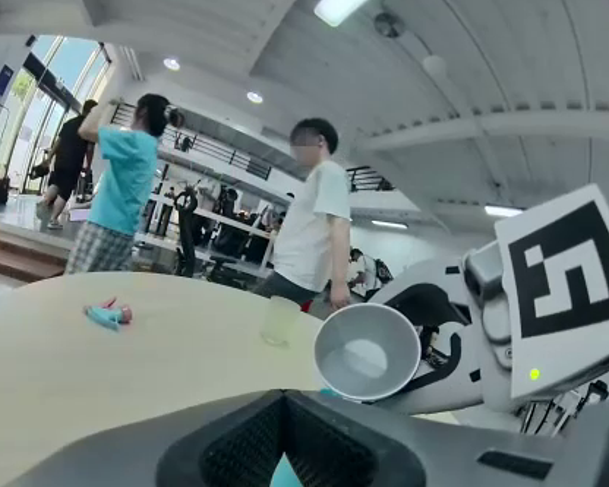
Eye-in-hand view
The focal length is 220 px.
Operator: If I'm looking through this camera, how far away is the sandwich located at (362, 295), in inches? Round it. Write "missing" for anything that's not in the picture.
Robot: missing
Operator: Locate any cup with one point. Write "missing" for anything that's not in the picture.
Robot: (365, 350)
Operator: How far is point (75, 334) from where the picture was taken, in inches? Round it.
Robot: 8 in.
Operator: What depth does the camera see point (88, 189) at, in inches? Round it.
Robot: 199 in.
